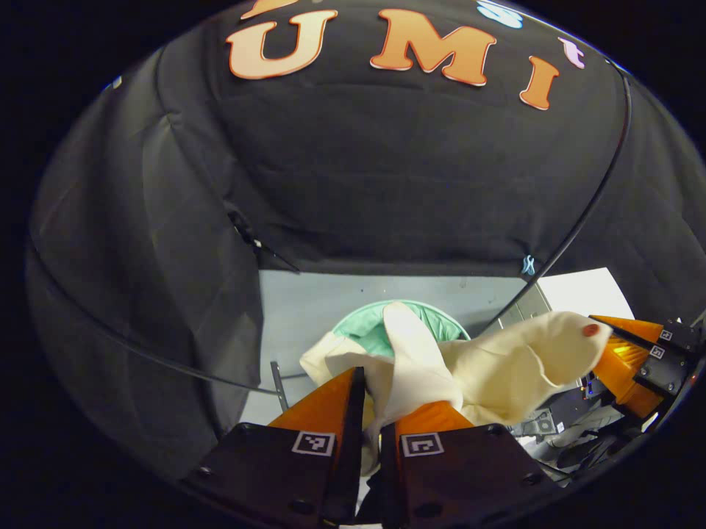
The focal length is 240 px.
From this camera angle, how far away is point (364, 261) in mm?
1067

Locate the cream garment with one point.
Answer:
(493, 367)

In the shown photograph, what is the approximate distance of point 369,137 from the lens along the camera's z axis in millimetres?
571

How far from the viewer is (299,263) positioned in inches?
43.98

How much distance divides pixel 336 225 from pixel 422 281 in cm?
55.9

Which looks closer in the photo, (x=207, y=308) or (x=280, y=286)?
(x=207, y=308)

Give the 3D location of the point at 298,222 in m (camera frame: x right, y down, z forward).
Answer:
(-0.218, -0.185, 0.898)

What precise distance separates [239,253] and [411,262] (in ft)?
2.566

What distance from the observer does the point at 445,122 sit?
49.0 cm

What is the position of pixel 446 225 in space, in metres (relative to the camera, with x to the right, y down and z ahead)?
(0.350, -0.168, 0.830)

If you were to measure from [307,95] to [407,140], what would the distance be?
1.048ft

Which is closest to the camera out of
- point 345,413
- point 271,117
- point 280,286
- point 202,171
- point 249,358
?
point 345,413

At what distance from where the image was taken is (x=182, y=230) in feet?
2.064

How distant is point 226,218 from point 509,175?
3.524 feet

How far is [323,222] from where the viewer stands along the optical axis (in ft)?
2.908

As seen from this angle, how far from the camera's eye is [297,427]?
76 millimetres

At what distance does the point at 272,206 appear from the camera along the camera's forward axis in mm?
838

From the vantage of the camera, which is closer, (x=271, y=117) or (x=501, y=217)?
(x=271, y=117)
